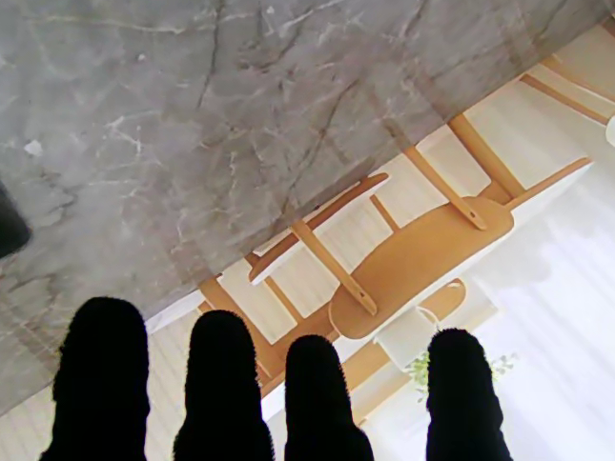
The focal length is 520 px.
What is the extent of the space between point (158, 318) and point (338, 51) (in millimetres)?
283

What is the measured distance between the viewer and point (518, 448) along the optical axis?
34.5 cm

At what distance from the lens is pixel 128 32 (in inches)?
7.65

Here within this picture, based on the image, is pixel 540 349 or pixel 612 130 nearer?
pixel 540 349

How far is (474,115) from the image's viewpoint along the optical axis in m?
0.487

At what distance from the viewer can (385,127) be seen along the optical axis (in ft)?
1.331

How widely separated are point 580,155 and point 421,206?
15.0 cm

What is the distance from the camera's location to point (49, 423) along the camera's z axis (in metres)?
0.437

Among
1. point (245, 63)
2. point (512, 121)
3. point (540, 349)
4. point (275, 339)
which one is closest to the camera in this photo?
point (245, 63)

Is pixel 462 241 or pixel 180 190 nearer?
pixel 180 190

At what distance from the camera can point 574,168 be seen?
17.39 inches

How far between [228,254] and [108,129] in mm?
219

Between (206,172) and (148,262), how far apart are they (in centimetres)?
9.0

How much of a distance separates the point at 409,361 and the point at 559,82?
31.2cm

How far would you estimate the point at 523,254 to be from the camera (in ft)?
1.346

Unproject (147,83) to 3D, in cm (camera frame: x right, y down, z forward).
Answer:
(-6.3, -5.8, 22.1)

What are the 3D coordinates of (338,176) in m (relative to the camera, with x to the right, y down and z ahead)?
(0.027, -0.044, 0.435)

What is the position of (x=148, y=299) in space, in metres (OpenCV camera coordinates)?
(-0.122, 0.055, 0.418)

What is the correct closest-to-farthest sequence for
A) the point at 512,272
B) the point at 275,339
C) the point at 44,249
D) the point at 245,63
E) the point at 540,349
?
the point at 245,63 → the point at 44,249 → the point at 540,349 → the point at 512,272 → the point at 275,339

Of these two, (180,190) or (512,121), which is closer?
(180,190)

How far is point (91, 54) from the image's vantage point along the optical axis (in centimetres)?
19.3

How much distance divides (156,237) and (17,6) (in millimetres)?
188

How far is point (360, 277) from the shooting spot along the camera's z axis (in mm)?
434
